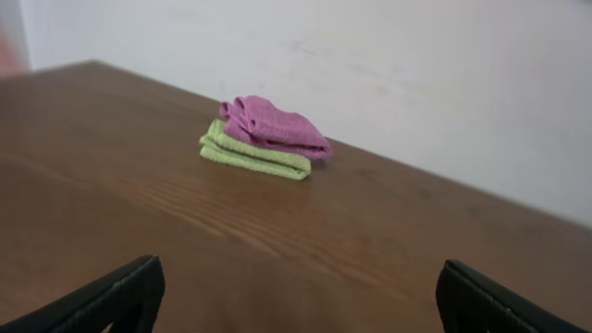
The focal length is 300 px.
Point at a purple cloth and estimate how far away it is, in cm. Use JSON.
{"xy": [272, 129], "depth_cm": 41.7}
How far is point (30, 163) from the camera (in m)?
0.341
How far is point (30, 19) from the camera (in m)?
0.687
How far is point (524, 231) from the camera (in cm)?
50.8
